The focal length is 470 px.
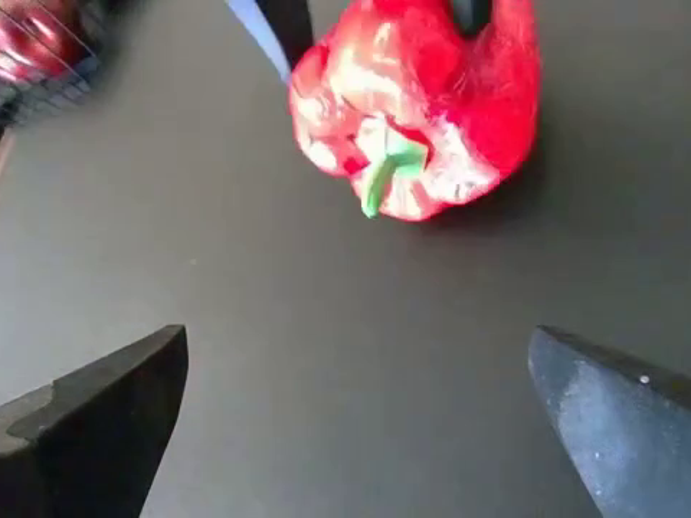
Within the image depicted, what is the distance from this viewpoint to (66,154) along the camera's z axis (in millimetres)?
398

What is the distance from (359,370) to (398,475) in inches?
1.49

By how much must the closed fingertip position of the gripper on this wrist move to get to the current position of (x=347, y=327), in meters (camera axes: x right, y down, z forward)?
(-0.003, 0.006, 0.071)

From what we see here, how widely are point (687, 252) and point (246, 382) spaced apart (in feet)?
0.521

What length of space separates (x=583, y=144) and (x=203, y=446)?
7.30 inches

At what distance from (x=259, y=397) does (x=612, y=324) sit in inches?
5.03

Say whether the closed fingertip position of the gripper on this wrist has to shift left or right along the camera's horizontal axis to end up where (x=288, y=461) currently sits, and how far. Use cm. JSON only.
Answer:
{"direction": "left", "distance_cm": 2.5}

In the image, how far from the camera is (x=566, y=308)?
0.145m

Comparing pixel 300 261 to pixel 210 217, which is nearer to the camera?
pixel 300 261

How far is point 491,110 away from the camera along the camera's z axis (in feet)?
0.442

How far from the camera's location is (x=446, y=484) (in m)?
0.141

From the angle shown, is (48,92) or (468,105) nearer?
(468,105)

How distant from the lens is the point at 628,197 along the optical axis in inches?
5.84

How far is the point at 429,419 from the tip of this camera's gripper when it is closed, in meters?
0.057

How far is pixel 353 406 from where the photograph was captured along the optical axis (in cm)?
16.6

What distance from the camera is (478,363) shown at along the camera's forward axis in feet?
0.495

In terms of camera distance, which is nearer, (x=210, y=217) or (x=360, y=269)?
(x=360, y=269)

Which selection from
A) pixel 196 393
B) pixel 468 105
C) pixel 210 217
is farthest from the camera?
pixel 210 217

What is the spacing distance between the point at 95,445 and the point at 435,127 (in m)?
0.112

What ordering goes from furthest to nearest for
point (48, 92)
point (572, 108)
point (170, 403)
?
point (48, 92)
point (572, 108)
point (170, 403)

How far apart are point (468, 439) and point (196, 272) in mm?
157

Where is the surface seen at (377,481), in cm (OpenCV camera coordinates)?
(1.0, 7.2, 15.1)

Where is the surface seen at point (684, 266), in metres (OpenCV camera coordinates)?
(0.094, 0.002, 0.134)

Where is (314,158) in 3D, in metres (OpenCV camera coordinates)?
(-0.011, -0.034, 0.160)

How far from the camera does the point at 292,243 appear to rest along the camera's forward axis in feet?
0.697

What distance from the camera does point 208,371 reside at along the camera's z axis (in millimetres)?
207

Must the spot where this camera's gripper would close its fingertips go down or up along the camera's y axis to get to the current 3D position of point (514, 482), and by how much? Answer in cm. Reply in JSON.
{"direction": "down", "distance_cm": 4.3}
